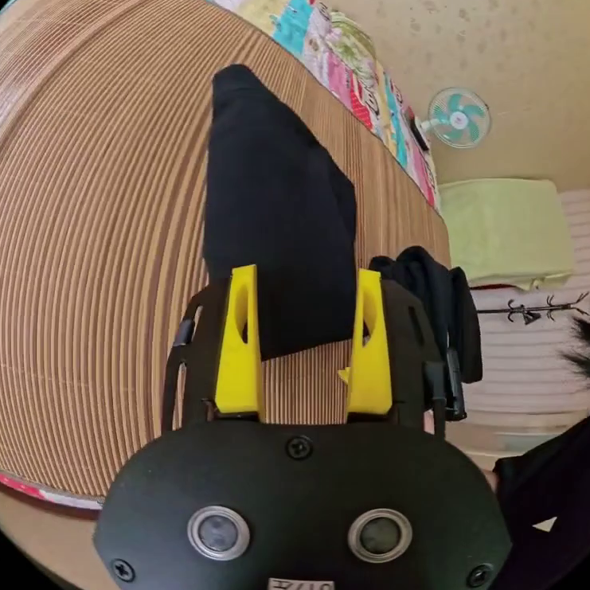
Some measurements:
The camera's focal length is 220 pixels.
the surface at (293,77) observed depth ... 34.0 cm
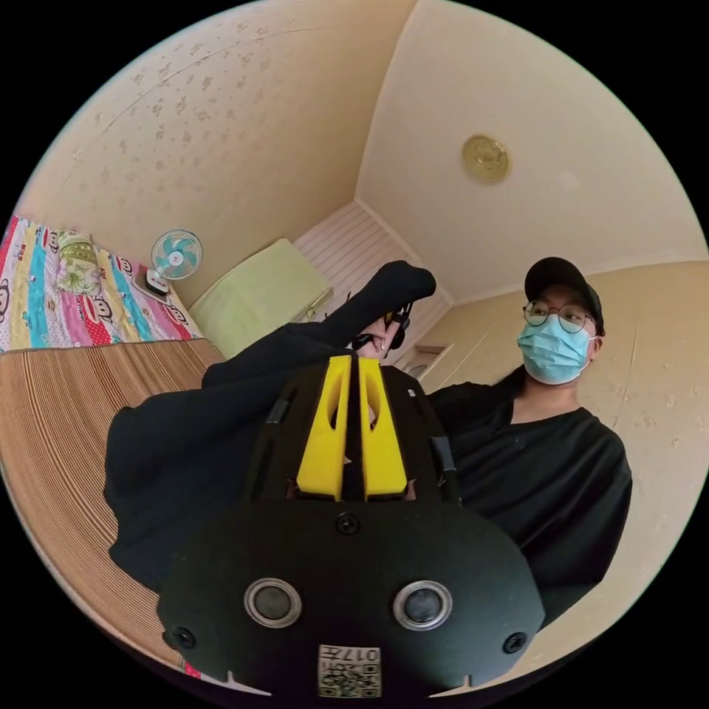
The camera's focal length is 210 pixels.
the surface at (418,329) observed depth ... 268.8 cm
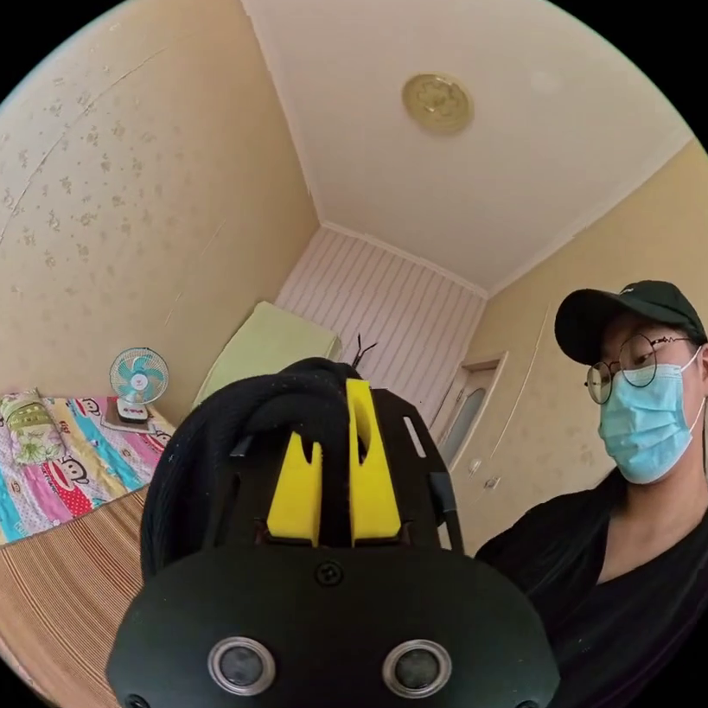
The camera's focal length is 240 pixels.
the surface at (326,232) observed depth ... 278.5 cm
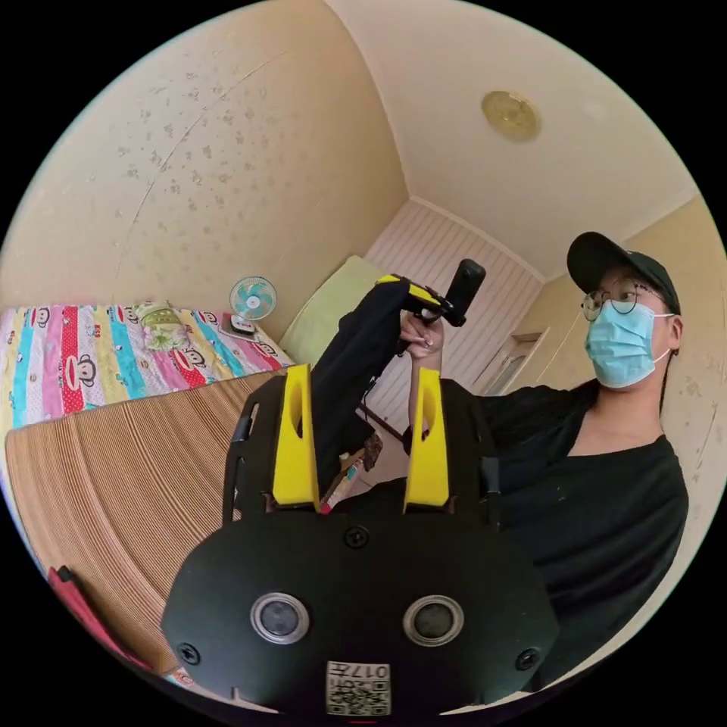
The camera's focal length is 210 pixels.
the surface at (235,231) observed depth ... 115.8 cm
